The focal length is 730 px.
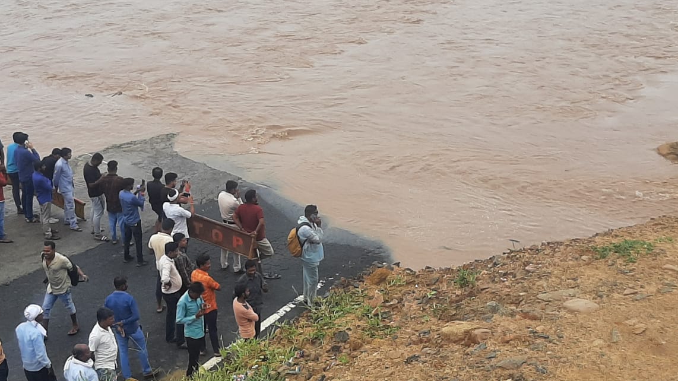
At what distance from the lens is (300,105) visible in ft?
67.5

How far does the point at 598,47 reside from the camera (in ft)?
83.8

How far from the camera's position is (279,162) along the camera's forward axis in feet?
53.4

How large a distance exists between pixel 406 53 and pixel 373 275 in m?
15.5

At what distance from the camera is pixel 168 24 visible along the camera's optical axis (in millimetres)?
28629

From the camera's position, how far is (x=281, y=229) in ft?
41.5

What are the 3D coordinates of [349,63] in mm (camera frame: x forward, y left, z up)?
(23994, -342, 4184)

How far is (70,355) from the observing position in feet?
29.8

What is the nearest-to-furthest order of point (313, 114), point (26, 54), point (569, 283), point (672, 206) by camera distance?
point (569, 283) → point (672, 206) → point (313, 114) → point (26, 54)

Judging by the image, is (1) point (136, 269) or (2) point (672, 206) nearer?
(1) point (136, 269)

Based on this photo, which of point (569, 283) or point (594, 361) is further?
point (569, 283)

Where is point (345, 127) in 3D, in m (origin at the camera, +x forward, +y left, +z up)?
(19.06, -0.18, 1.66)

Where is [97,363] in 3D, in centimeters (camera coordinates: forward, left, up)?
(795, 266, -190)

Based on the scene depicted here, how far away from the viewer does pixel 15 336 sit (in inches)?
377

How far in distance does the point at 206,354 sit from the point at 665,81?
1870cm

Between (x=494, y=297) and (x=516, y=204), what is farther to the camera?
(x=516, y=204)

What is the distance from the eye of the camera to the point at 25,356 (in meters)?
7.82

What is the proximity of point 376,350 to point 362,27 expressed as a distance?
21.4m

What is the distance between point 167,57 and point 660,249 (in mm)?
18988

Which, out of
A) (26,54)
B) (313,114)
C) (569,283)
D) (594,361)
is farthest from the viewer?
(26,54)

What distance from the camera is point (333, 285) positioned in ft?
35.4

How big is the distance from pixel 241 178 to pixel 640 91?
43.6ft

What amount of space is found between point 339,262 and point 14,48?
780 inches
